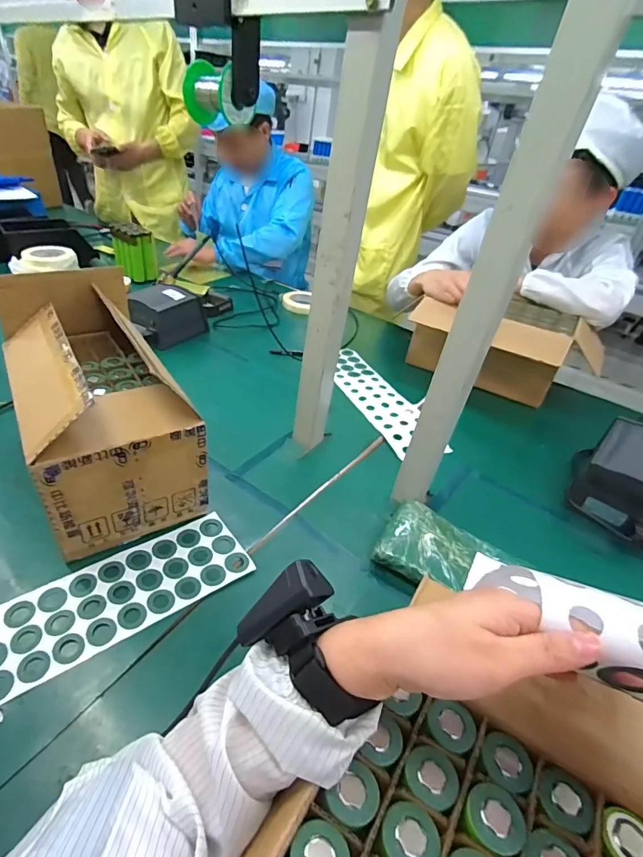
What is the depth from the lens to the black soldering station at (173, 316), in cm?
105.1
